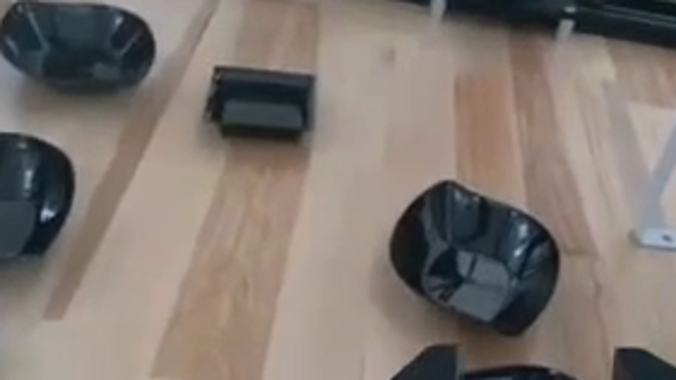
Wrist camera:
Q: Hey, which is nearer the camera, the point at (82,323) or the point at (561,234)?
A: The nearer one is the point at (82,323).
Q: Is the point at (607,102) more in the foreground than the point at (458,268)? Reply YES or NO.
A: NO.
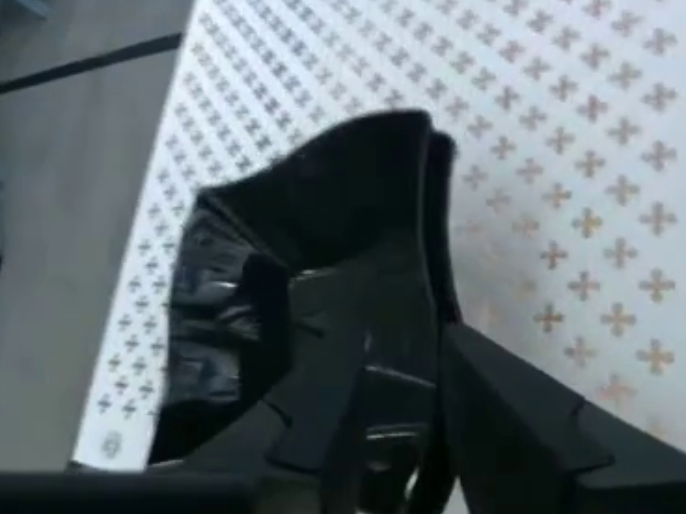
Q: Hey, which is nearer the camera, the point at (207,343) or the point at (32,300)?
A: The nearer one is the point at (207,343).
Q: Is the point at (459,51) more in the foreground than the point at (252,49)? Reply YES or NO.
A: YES.
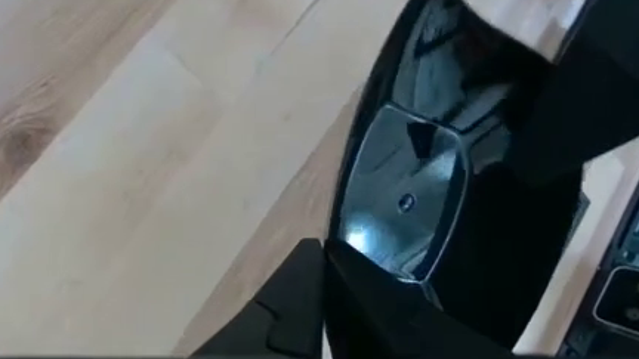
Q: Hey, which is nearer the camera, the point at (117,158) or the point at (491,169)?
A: The nearer one is the point at (491,169).
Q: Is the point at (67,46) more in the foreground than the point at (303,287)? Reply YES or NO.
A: NO.
